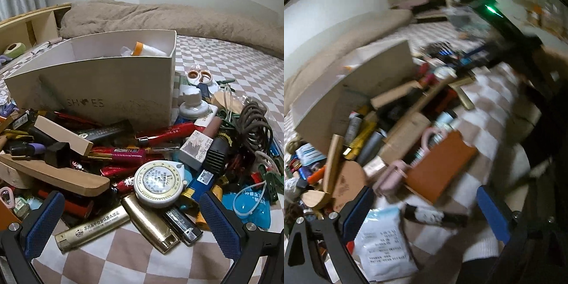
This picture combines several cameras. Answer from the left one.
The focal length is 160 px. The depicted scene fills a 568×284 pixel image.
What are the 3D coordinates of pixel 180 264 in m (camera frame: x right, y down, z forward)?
(0.037, 0.111, 0.111)

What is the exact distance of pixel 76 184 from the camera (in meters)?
0.124

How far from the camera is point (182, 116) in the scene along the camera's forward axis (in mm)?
246

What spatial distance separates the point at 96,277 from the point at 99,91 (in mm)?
216

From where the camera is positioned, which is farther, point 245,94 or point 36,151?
point 245,94

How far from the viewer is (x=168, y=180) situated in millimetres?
158

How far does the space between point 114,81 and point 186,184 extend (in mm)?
145

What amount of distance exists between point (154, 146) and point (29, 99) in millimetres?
234

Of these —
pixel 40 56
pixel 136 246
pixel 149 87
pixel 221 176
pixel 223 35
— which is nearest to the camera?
pixel 136 246

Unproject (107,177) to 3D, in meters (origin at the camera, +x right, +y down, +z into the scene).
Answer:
(-0.038, 0.039, 0.174)

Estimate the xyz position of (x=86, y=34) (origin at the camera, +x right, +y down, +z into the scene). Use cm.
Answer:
(-36.2, -73.2, 85.3)

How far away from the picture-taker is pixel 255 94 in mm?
323

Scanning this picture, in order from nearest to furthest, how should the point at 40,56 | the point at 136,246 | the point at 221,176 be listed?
the point at 136,246, the point at 221,176, the point at 40,56

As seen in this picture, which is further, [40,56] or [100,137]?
[40,56]

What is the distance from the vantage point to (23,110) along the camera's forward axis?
25.6 cm

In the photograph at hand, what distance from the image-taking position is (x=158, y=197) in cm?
14.5

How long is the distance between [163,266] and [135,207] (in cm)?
6.7

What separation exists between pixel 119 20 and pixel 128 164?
3.476 ft

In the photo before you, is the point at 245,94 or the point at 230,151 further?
the point at 245,94

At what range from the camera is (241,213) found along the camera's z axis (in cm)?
12.7

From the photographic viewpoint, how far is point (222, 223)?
0.074m

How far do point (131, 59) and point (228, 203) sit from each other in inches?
7.38

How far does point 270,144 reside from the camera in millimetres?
147
